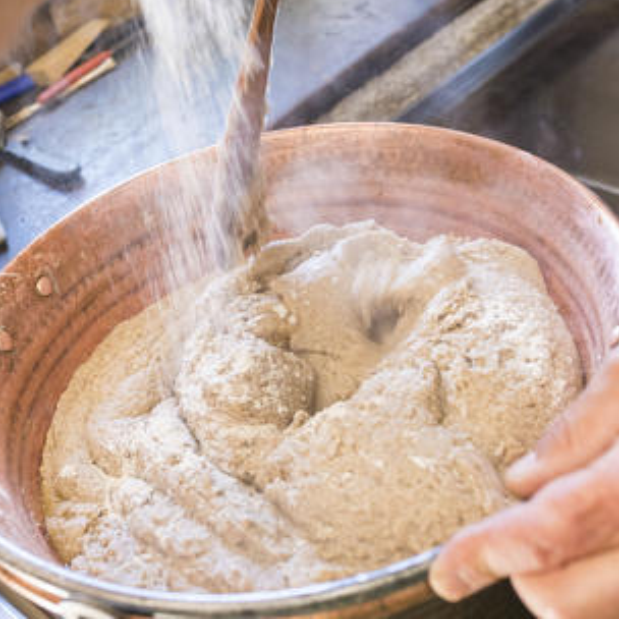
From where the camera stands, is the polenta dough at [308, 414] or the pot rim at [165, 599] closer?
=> The pot rim
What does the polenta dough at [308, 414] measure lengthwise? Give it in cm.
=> About 27.5 cm
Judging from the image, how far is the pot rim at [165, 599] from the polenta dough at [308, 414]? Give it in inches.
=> About 6.3 in
